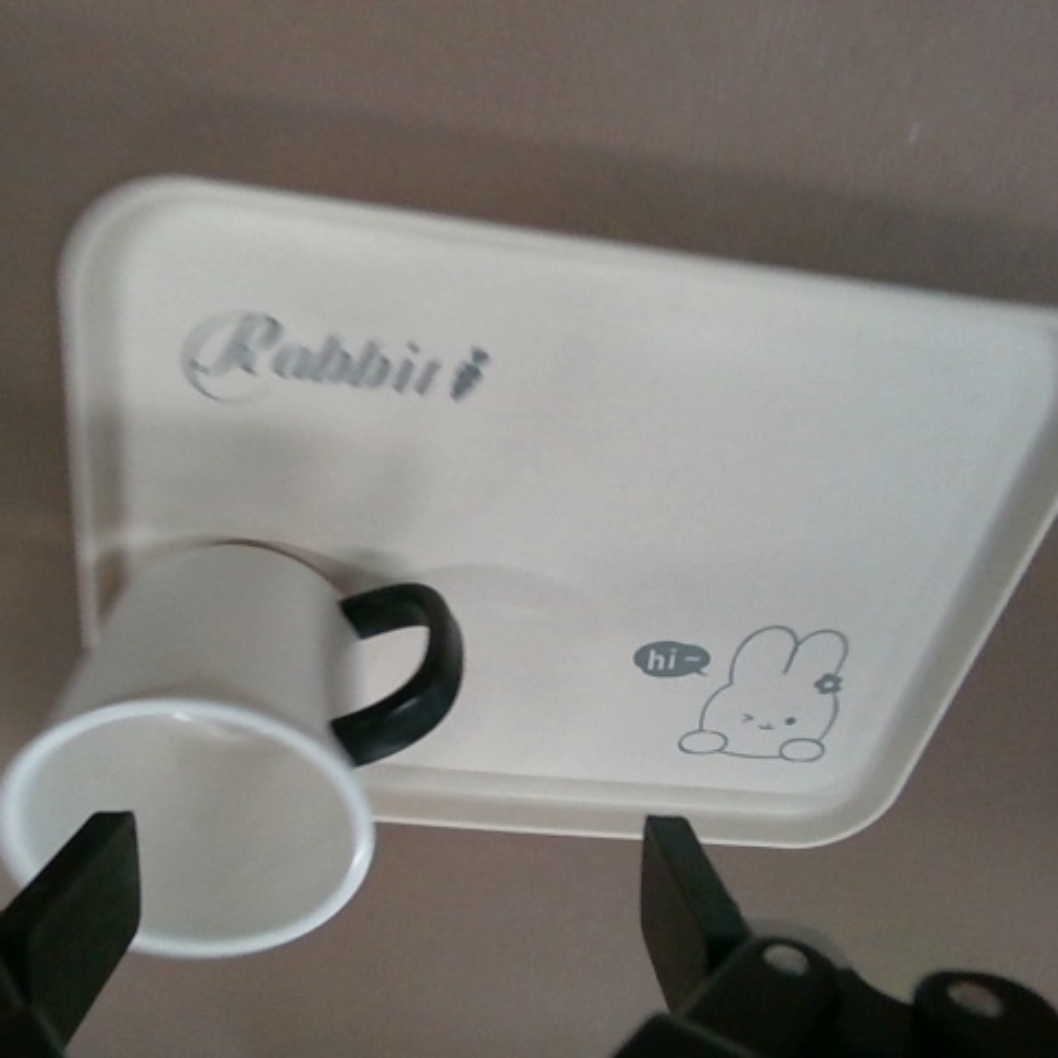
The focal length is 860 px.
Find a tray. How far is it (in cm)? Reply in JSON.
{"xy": [728, 508], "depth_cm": 27.8}
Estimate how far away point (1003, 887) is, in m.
0.381
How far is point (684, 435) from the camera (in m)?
0.265
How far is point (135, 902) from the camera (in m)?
0.153
